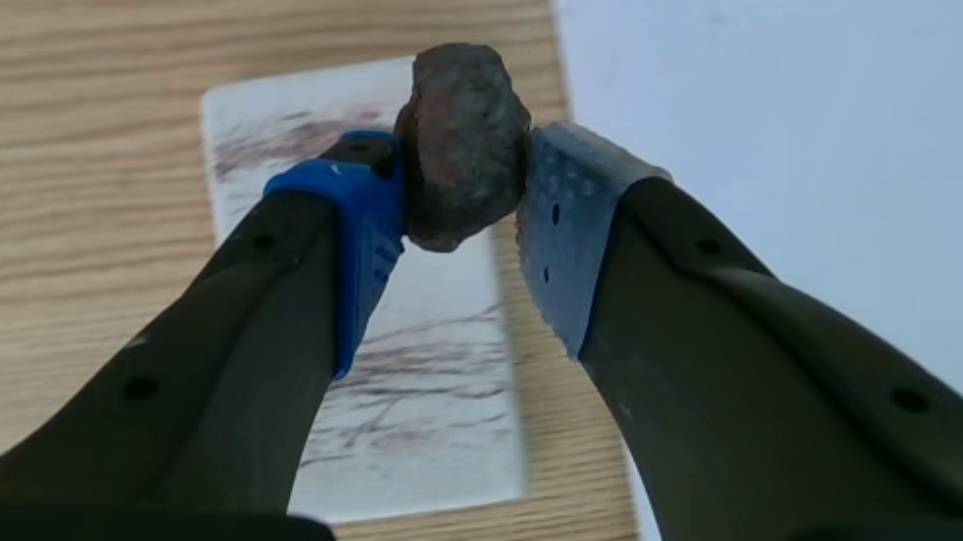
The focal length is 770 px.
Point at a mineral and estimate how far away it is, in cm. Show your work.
Location: (459, 140)
Endpoints: (462, 44), (462, 244)
Size in the image = 244 - 44 = 200 px
Real size ≈ 3.5 cm
Distance = focal length × real size / size in the image = 770 × 3.5 / 200 = 13.5 cm
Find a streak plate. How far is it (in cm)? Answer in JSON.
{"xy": [436, 355], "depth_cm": 16.5}
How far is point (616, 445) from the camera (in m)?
0.174
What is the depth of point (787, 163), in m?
0.178
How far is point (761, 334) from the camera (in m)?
0.082
